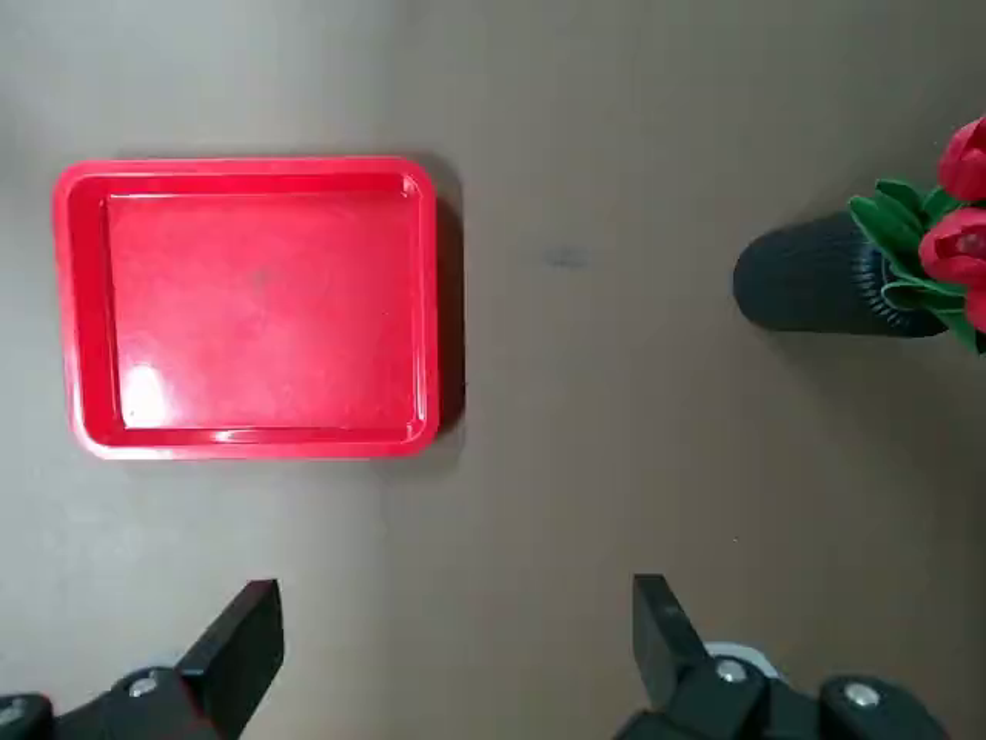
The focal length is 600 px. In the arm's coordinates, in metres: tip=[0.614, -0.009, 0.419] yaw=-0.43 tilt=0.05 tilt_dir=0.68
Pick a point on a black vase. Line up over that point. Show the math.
Black vase: pixel (812, 276)
Going straight down, the gripper lands at: (478, 399)
Error right in the image ~ 0.245 m
Error up in the image ~ 0.101 m
Image right, in the arm's axes = (cos(yaw), sin(yaw)) = (cos(-0.43), sin(-0.43)) = (0.909, -0.417)
Image up, in the arm's axes = (-sin(yaw), cos(yaw)) = (0.417, 0.909)
Move = error right * image right + error up * image up = 0.245 * (0.909, -0.417) + 0.101 * (0.417, 0.909) = (0.265, -0.010) m
New position = tip + move = (0.614, -0.009) + (0.265, -0.010) = (0.879, -0.019) m
Length of the move = sqrt(0.265**2 + (-0.010)**2) = 0.265 m
Lined up before the move (within 0.02 m)? 0.265 >= 0.02, so no
